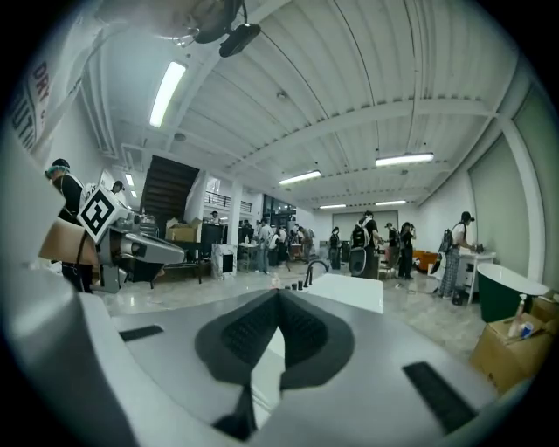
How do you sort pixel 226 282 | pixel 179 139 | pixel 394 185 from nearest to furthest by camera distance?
1. pixel 179 139
2. pixel 226 282
3. pixel 394 185

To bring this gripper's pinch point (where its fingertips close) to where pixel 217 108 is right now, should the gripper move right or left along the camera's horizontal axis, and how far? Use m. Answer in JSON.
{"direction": "left", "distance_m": 0.988}

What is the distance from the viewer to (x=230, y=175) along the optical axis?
11.439 feet

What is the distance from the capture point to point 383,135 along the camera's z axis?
1.773 metres

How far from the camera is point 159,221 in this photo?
3309 millimetres

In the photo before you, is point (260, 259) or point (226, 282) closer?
point (226, 282)

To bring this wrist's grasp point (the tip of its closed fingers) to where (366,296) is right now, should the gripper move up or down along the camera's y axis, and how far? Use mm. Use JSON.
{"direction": "down", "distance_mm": 601}

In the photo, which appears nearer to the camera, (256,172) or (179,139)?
(179,139)

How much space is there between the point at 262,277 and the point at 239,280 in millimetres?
655

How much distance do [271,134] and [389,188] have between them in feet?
14.460

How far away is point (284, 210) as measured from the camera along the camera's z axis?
5331 mm

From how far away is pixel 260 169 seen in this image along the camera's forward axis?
3.292 metres

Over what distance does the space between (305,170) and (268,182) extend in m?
1.464

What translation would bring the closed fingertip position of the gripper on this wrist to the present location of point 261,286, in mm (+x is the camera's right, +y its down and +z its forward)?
(-439, 1302, 2569)

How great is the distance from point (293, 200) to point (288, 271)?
268.2cm

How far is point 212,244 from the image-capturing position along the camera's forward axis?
307.6 cm

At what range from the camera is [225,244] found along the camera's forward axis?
115.37 inches

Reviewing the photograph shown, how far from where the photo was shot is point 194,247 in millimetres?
2310

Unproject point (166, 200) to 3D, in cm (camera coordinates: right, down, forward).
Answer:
(-365.1, -75.9, 332.5)

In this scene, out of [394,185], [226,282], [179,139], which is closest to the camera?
[179,139]

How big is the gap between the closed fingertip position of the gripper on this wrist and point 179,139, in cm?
270.9

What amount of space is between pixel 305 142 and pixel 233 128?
1.402 m

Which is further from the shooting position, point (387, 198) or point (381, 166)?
point (387, 198)

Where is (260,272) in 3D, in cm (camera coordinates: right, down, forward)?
(-64.1, 145.1, 376.9)

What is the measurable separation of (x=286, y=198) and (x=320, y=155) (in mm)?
2428

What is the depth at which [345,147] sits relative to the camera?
2334 millimetres

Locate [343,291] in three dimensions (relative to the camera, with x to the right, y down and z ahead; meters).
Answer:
(0.608, 0.662, 1.151)
